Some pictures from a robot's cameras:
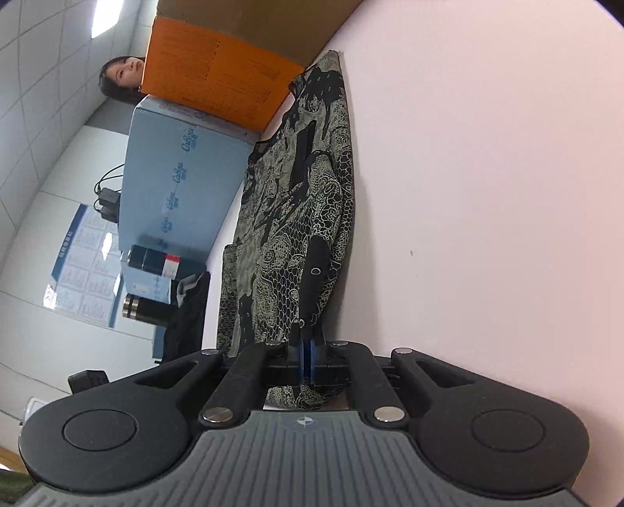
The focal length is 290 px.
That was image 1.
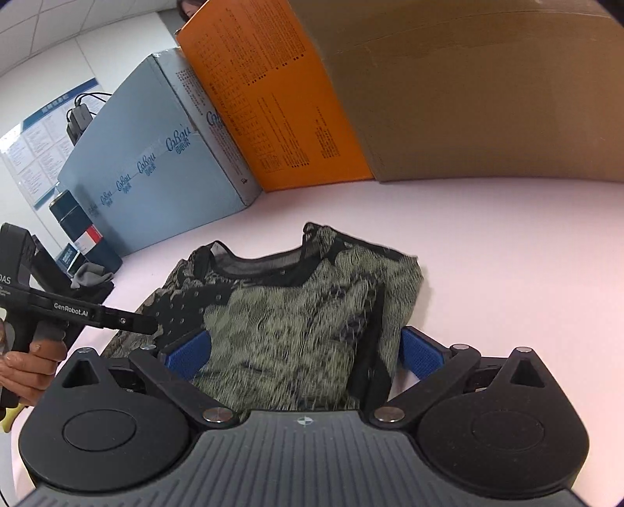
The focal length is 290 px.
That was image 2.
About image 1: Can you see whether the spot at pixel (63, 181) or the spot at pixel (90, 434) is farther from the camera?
the spot at pixel (63, 181)
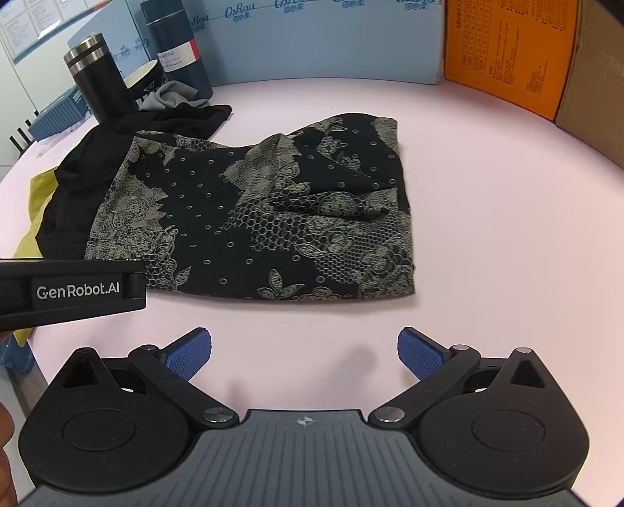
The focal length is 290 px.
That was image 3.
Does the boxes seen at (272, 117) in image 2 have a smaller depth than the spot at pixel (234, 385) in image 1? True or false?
false
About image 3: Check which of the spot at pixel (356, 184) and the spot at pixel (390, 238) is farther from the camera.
the spot at pixel (356, 184)
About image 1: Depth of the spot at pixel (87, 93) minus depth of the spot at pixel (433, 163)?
257.2 cm
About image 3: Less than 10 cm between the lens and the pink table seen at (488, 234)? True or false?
false
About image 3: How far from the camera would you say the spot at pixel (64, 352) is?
20.5 cm
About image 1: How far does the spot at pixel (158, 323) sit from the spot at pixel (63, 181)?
343.6 cm
